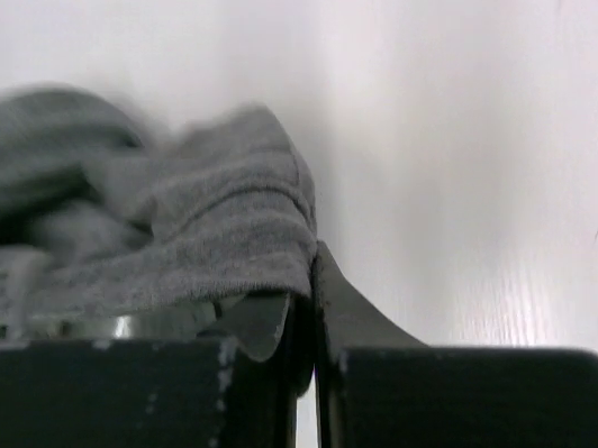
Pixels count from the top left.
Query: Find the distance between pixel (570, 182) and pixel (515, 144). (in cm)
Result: 4.3 centimeters.
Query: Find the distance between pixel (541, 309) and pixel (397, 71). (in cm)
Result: 19.3 centimeters.
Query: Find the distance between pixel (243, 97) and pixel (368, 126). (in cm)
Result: 10.2 centimeters.
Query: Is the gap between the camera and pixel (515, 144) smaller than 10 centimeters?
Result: No.
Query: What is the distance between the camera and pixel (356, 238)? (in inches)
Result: 12.2 inches.
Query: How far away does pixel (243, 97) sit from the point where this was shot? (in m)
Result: 0.352 meters.
